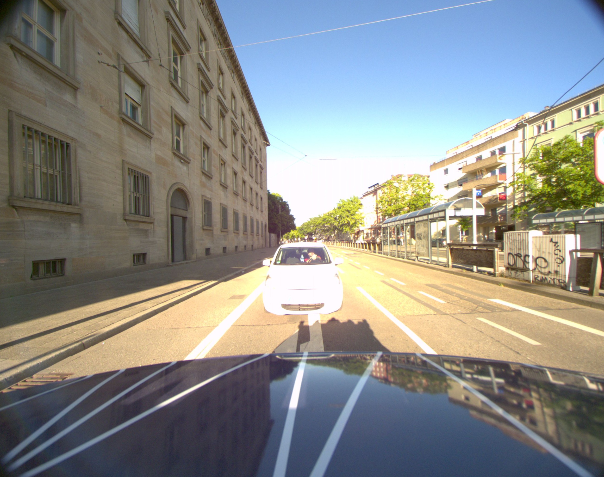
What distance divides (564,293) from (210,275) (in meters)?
11.7

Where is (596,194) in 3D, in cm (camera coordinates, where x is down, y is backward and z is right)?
(-387, -1885, 2599)

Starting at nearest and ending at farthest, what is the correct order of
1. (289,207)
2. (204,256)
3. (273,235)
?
(204,256) < (273,235) < (289,207)

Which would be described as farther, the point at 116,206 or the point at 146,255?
the point at 146,255

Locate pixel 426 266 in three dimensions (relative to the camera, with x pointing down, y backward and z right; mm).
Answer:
(1393, -10748, 6179)

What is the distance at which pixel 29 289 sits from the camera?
19.6ft

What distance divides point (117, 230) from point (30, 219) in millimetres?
2712

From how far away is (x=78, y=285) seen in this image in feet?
23.6

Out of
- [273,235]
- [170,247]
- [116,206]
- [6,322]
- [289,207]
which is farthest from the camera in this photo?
[289,207]

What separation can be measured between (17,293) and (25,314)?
4.94 ft

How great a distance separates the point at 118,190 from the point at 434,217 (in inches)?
540

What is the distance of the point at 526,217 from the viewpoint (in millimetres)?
27538

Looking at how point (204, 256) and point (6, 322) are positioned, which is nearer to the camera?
point (6, 322)

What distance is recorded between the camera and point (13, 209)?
18.5 feet

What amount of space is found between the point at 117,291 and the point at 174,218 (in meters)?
6.61

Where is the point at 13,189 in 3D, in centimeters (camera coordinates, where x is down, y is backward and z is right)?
(-123, -571, -730)

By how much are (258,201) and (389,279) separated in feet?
93.0

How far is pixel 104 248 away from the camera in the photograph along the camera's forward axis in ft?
26.8

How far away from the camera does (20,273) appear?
19.0 ft

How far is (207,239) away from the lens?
53.9ft

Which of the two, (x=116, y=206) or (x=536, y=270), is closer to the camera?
(x=536, y=270)

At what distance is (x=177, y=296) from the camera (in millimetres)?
6622

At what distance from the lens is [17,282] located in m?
5.73
